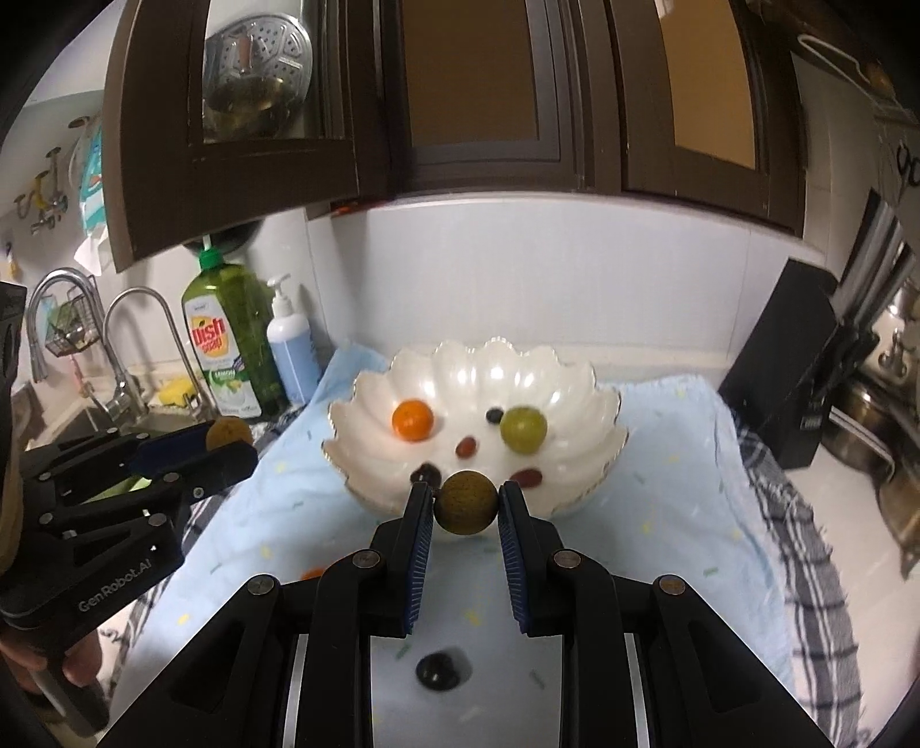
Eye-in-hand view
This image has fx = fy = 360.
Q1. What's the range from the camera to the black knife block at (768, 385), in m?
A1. 0.30 metres

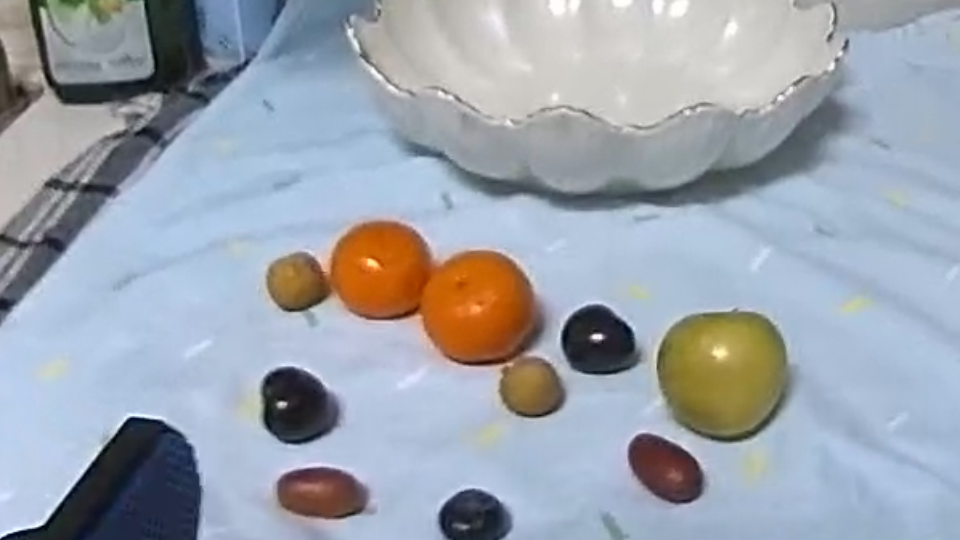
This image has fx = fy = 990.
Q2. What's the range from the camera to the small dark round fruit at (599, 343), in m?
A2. 0.38 metres

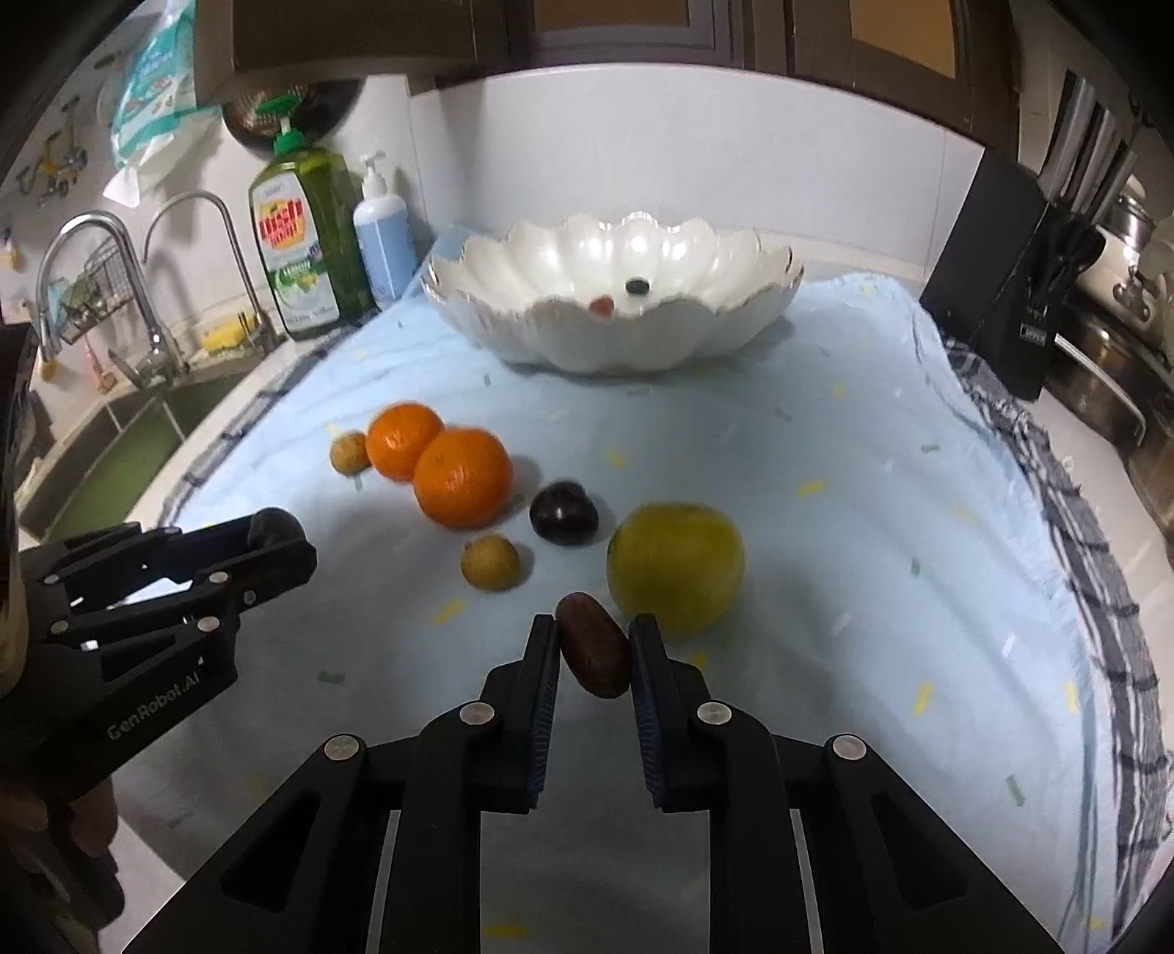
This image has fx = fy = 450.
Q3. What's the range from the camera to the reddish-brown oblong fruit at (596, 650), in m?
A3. 0.10 metres

